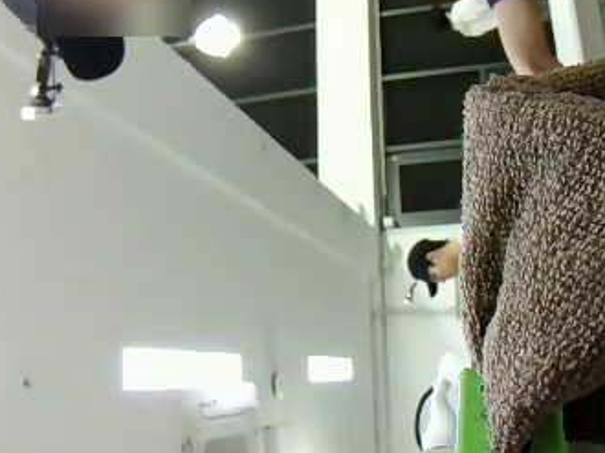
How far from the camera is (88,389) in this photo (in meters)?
2.329

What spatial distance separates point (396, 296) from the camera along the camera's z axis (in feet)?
20.500

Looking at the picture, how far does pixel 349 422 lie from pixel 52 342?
3310 mm

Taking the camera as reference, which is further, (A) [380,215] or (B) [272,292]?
(A) [380,215]

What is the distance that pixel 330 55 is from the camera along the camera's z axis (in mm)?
7023

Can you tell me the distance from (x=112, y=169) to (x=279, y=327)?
1798mm

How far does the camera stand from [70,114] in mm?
2398

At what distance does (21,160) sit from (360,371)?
392.7cm

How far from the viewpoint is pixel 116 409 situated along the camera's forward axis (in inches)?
96.94

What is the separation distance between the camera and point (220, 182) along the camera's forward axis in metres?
3.538

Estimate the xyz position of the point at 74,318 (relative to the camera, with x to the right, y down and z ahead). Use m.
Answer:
(-0.824, 0.327, 2.304)

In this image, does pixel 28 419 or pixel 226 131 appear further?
pixel 226 131

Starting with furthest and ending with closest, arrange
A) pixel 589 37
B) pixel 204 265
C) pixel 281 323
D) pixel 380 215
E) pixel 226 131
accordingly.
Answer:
pixel 380 215
pixel 281 323
pixel 226 131
pixel 204 265
pixel 589 37

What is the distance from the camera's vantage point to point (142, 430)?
2597 mm

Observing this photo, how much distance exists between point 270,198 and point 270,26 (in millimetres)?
3688

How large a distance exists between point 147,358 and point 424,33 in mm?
5379

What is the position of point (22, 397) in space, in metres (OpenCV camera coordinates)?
(-0.913, 0.546, 1.999)

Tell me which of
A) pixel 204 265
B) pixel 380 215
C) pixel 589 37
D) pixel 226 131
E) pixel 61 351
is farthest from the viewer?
pixel 380 215

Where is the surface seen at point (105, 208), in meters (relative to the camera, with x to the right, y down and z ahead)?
(-0.776, -0.070, 2.556)

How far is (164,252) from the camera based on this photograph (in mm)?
2947

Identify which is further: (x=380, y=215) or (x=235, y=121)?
(x=380, y=215)

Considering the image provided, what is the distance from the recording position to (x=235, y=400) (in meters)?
3.404

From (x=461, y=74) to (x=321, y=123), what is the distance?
1558 mm
